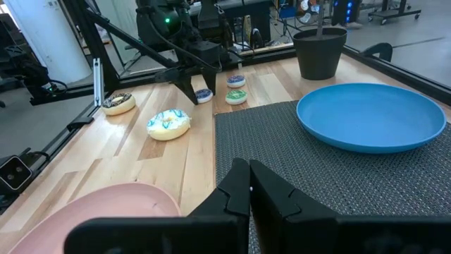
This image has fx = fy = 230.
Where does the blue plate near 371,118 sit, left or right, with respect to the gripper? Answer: Right.
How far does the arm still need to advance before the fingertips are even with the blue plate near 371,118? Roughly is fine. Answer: Approximately 27 centimetres.
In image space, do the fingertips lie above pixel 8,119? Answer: No.
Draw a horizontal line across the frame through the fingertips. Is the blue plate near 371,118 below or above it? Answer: Above.
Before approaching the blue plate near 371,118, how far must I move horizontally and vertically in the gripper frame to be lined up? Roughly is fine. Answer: Right 23 centimetres / down 6 centimetres.
